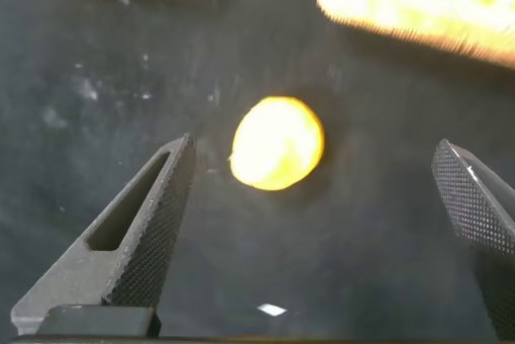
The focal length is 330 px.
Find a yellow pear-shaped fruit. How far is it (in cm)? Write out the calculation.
Location: (277, 152)
Edges: (263, 189), (293, 99)
Size in pixels = √((293 − 263)² + (189 − 99)²) = 95 px
Actual size ≈ 7.1 cm
Depth = focal length × actual size ÷ size in pixels = 330 × 7.1 ÷ 95 = 24.7 cm
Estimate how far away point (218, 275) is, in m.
0.311
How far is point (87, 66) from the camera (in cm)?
31.5
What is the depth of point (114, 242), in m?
0.084
